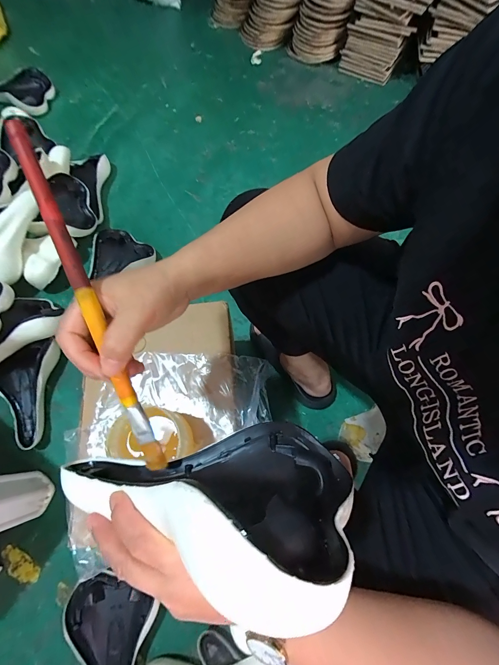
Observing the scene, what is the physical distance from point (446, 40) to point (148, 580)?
1.49m

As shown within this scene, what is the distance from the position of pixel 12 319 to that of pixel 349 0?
4.682 feet

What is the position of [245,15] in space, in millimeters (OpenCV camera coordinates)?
(-18, -1300, 1221)

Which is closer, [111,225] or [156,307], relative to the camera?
[156,307]

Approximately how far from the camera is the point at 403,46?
99.2 cm

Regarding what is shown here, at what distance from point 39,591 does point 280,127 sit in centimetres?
139.9

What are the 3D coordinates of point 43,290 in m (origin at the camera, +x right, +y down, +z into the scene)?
(-0.543, -0.113, 0.788)

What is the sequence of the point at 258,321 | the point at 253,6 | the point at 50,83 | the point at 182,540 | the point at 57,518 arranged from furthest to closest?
the point at 253,6 → the point at 50,83 → the point at 57,518 → the point at 258,321 → the point at 182,540

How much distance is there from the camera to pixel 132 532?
0.22m

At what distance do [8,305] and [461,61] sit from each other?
0.84 m

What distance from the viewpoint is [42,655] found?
562mm

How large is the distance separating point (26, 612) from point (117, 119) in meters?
1.39

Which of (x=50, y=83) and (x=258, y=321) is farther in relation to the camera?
(x=50, y=83)

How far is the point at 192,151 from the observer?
0.99 metres

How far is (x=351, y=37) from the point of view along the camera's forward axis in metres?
1.03

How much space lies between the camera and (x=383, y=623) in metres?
0.23

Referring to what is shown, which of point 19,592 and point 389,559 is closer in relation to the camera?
point 389,559

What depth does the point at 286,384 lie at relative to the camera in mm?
724

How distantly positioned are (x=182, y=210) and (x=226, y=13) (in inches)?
37.31

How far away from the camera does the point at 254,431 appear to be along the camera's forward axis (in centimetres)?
29.3

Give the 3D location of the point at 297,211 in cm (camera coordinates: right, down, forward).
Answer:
(4.9, -12.3, 30.5)

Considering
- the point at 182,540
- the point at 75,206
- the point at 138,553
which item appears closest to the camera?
the point at 182,540

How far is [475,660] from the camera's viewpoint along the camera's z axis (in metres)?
0.19
